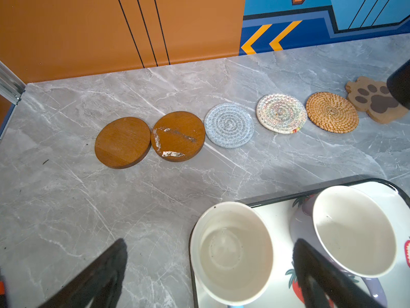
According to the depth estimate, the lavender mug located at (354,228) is 9.0 inches from the camera.
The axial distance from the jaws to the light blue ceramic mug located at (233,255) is 3.8 inches.
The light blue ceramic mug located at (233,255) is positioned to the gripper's right.
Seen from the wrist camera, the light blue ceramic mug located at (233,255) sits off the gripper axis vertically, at 5.9 inches down.
